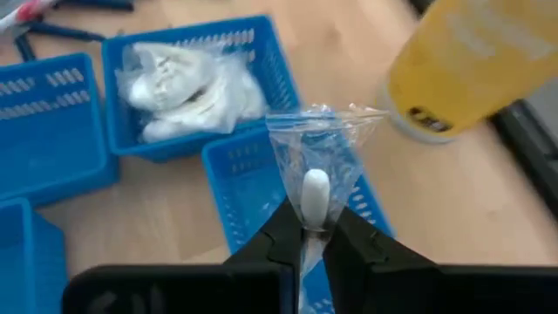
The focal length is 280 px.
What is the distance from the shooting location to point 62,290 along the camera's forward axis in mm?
207

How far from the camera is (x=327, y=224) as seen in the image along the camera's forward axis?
0.082 metres

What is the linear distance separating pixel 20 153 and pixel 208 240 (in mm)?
191

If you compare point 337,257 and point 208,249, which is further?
point 208,249

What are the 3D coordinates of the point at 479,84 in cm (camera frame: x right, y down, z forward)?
(14.2, -5.2, 19.9)

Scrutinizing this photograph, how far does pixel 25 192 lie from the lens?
0.192 metres

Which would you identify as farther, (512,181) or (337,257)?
(512,181)

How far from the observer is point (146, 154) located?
0.724 ft

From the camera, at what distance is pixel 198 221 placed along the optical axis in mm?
244

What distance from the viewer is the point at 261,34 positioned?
10.54 inches

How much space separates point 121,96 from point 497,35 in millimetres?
270

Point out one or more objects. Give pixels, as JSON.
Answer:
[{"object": "clear wrapper", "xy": [316, 148]}, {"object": "white handle", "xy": [314, 200]}]

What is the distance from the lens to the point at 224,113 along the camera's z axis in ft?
0.710

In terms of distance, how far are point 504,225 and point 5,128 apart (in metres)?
0.478

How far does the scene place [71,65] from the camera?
9.30 inches

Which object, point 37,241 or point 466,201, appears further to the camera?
point 466,201

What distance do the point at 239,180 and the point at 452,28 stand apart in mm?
202

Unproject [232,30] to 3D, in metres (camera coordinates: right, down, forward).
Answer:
(-0.045, -0.117, 0.259)
